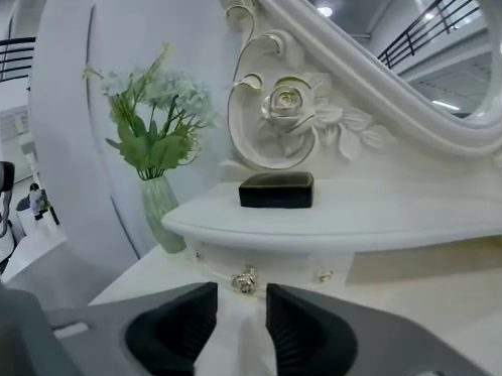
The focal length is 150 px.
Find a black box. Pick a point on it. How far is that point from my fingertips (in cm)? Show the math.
Where the fingertips would meet: at (232, 280), depth: about 10.7 cm
Black box: at (276, 191), depth: about 12.7 cm
Ahead = object depth - fingertip depth = 12.7 - 10.7 = 2.0 cm
Right of the fingertips: about 3.6 cm
Down from the fingertips: about -6.8 cm
Total distance = sqrt(ahead^2 + right^2 + down^2) = sqrt(2.0^2 + 3.6^2 + (-6.8)^2) = 7.9 cm
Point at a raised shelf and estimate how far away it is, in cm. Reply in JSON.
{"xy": [372, 219], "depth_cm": 9.3}
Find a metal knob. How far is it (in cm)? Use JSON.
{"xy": [242, 279], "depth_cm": 12.7}
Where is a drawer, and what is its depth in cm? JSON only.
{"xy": [270, 258], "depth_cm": 12.1}
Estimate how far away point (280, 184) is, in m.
0.13
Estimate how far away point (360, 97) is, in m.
0.13
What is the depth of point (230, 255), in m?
0.14
